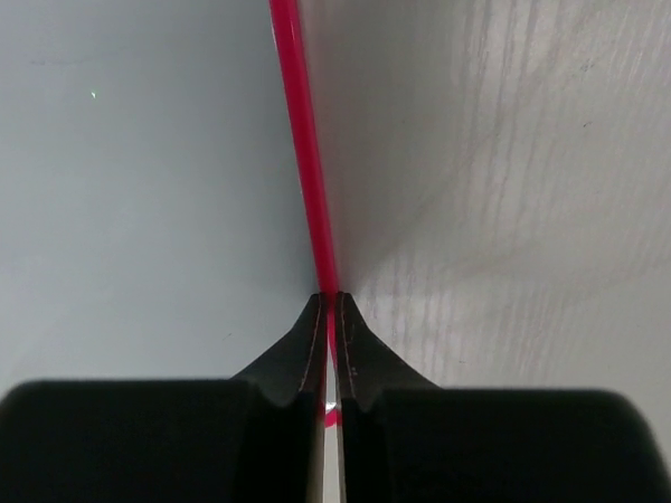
I want to know how far the point at (661, 394) is from the camera.
(A) 0.16 m
(B) 0.10 m
(C) 0.06 m
A
distance camera the point at (126, 436)
(A) 0.10 m
(B) 0.18 m
(C) 0.06 m
(D) 0.03 m
D
For this image, determine the depth of the point at (549, 345).
(A) 0.22 m
(B) 0.15 m
(C) 0.48 m
(D) 0.33 m
B
Tell me how much more distant the point at (58, 342) is than the point at (322, 183).
(A) 0.12 m
(B) 0.08 m
(C) 0.18 m
(D) 0.06 m
D
